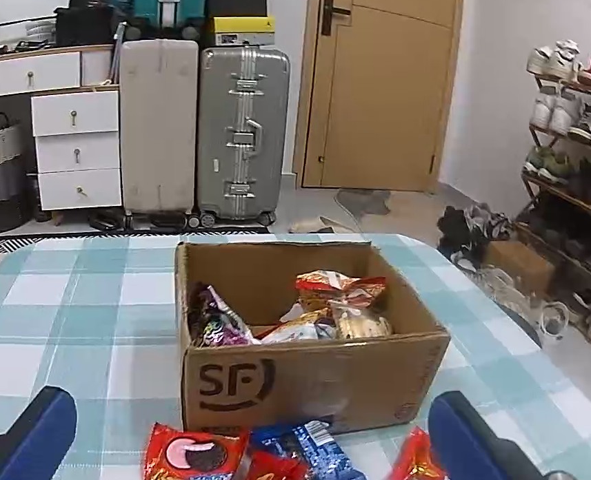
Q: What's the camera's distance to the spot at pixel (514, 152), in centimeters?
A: 202.8 centimeters
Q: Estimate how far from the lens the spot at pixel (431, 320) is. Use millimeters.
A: 335 millimeters
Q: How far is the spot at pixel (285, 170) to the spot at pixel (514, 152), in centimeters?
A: 126.9 centimeters
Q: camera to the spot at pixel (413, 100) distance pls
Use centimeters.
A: 235.5 centimeters
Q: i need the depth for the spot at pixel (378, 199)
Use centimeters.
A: 237.4 centimeters
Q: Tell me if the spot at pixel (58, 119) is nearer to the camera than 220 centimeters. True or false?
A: true
